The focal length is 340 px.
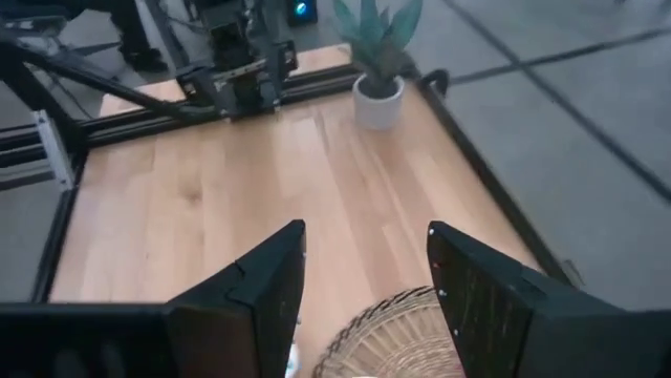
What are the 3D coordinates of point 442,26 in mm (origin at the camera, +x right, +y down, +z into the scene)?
(818, -1229, 2568)

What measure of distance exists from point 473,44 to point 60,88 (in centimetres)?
245.9

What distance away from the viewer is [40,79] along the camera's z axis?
23.30 inches

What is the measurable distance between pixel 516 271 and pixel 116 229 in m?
0.653

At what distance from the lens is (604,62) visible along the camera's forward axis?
2.172 meters

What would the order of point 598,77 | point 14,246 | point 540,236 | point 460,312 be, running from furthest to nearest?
point 598,77, point 14,246, point 540,236, point 460,312

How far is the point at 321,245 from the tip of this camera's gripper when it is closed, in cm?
43.3

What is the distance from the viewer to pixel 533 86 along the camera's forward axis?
2.066 meters

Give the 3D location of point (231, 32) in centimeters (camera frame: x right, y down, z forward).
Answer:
(-15.3, -22.7, 49.2)

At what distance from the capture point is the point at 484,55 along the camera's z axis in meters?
2.302

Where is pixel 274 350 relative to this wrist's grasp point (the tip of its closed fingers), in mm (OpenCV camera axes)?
(-25, 19, -31)

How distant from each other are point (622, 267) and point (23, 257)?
6.083 feet

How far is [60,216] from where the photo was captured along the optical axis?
1.939 ft

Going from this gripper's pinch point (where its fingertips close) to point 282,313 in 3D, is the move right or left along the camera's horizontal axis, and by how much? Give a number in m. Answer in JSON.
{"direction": "left", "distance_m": 0.024}

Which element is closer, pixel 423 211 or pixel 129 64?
pixel 423 211

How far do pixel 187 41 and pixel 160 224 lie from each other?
1.805 metres

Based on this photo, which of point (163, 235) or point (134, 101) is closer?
point (163, 235)

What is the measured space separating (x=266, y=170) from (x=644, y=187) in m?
1.828

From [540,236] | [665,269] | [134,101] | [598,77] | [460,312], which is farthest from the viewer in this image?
[598,77]

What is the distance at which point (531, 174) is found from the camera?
165.4 centimetres

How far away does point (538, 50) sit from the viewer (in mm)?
2294

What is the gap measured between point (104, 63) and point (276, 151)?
2.261 meters

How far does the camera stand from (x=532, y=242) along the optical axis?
510mm

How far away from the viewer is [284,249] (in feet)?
0.279

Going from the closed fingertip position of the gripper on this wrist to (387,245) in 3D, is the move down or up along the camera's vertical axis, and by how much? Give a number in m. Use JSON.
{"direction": "down", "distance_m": 0.071}

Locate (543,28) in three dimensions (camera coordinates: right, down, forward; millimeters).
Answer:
(1527, -1167, 2463)

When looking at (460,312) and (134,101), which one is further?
(134,101)
